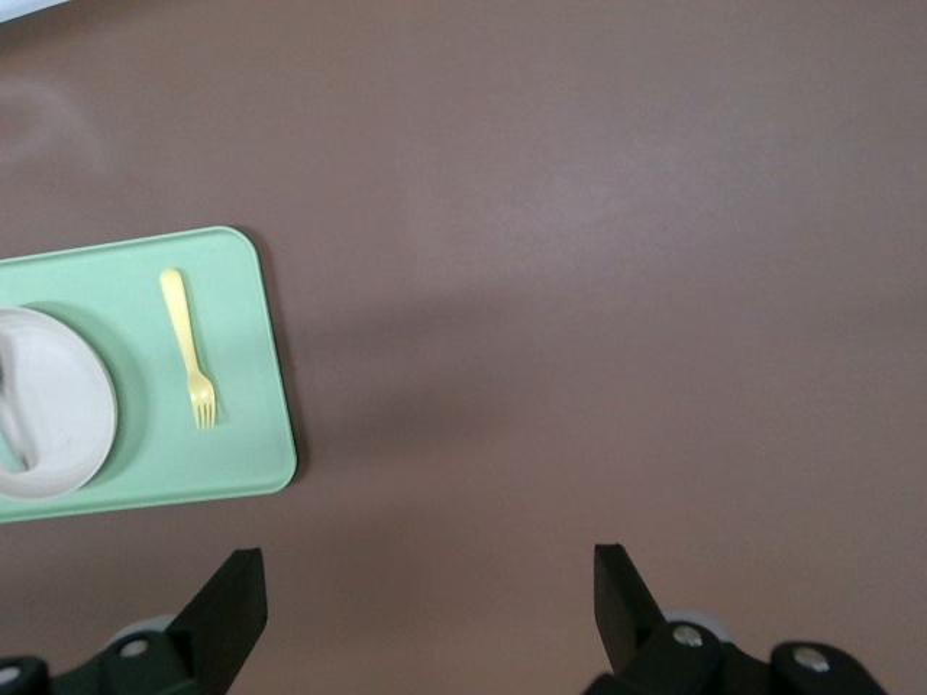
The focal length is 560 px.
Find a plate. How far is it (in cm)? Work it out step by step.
Position in the image: (58, 411)
Endpoints: (58, 320), (58, 495)
Apparent size = 495 − 320 = 175 px
Real size ≈ 18.4 cm
Distance = focal length × real size ÷ apparent size = 560 × 18.4 ÷ 175 = 58.9 cm
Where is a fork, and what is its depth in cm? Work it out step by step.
Position in the image: (189, 348)
Endpoints: (170, 268), (210, 426)
Apparent size = √((210 − 170)² + (426 − 268)²) = 163 px
Real size ≈ 16.1 cm
Distance = focal length × real size ÷ apparent size = 560 × 16.1 ÷ 163 = 55.3 cm
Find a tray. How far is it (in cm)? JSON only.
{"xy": [255, 433], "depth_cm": 56.3}
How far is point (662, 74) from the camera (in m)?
0.485
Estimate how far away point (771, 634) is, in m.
0.565
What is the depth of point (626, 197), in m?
0.504
